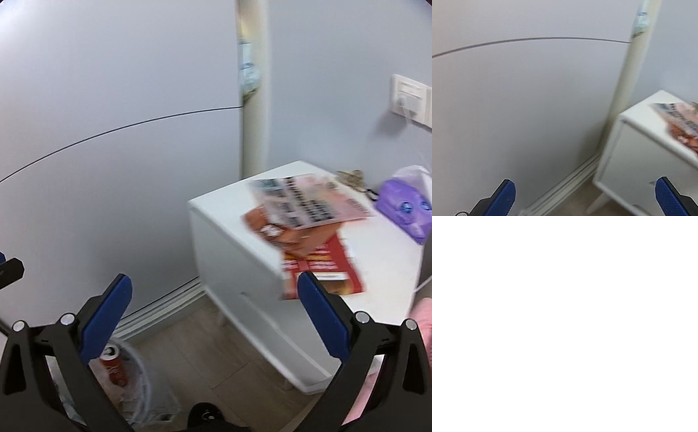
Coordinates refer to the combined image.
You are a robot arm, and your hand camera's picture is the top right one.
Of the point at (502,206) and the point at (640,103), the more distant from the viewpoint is the point at (640,103).
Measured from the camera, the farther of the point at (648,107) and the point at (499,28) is the point at (648,107).
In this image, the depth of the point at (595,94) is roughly fifty-five centimetres.
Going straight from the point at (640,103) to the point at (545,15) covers thirty-three centimetres.
